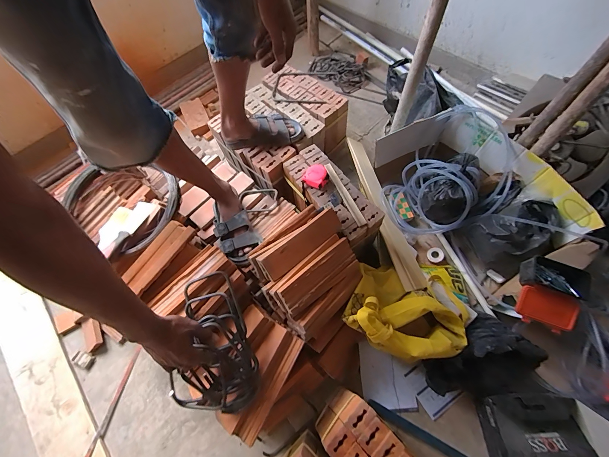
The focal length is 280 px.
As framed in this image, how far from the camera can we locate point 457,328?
76.4cm

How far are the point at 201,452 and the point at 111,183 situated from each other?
30.93 inches

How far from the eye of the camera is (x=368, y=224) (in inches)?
30.93

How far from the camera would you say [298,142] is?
94.2cm

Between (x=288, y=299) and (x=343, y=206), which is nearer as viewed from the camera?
(x=288, y=299)

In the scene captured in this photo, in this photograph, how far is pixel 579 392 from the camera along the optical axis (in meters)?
0.745

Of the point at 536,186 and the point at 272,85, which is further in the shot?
the point at 272,85

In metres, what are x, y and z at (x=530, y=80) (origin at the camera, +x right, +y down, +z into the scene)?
(0.828, -0.542, 1.023)

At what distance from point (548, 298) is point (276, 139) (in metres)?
0.876

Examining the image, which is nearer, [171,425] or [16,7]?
[16,7]

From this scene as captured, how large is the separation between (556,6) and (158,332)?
55.60 inches

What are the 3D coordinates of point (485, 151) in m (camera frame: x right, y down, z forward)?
(0.604, -0.256, 0.933)

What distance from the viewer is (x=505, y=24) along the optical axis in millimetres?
1053

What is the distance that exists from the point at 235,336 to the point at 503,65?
1.436 m

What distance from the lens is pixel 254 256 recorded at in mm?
689

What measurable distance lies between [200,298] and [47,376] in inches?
26.75

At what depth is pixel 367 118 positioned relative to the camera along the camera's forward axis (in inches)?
50.21

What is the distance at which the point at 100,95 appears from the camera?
1.356 feet

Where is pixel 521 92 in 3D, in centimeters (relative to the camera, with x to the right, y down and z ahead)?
(82.4, -51.6, 106.1)

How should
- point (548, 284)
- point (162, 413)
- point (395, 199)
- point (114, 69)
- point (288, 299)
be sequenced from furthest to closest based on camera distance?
point (395, 199)
point (162, 413)
point (548, 284)
point (288, 299)
point (114, 69)

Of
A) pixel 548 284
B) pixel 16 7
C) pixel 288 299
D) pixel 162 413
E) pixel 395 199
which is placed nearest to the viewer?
pixel 16 7

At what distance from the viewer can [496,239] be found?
0.804m

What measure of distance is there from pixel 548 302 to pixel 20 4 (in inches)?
44.31
